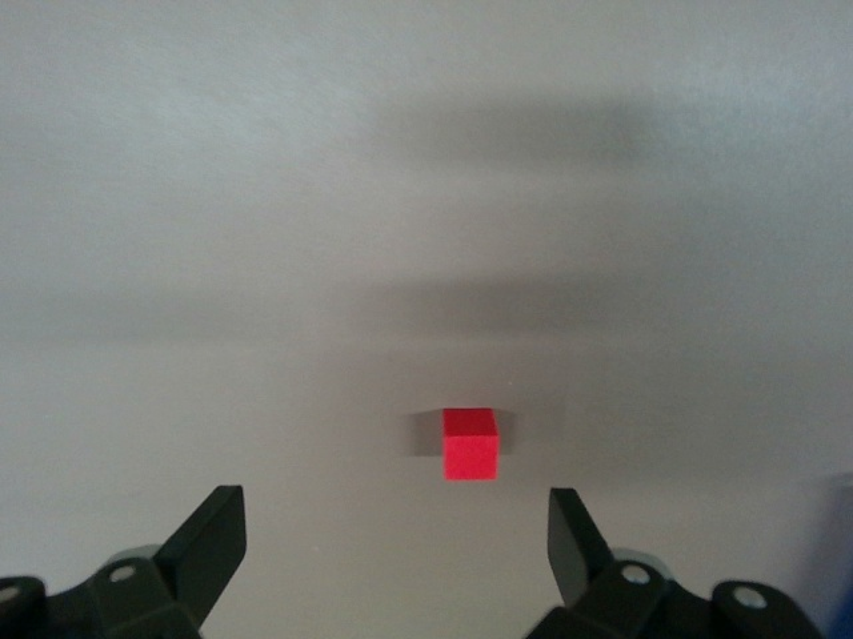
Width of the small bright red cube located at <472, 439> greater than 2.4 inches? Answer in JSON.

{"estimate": false}

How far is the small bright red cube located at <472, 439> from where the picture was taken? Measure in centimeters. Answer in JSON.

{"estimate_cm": 32.5}

